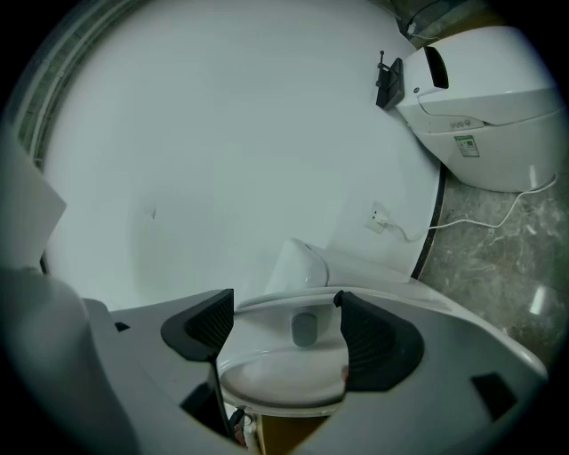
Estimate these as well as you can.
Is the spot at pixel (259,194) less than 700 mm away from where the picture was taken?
yes

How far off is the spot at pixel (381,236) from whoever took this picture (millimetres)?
It's roughly 393 mm from the lens.

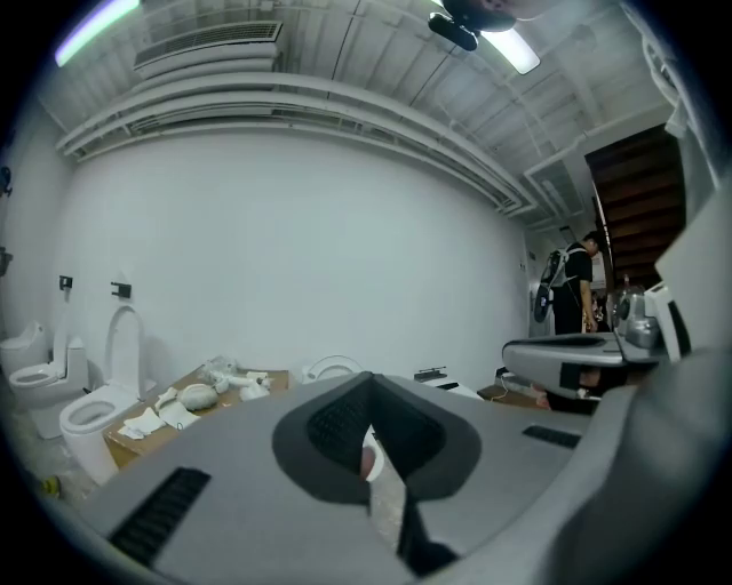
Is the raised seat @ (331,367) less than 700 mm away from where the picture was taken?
no

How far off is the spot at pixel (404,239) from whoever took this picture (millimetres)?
It's roughly 1354 mm from the lens.

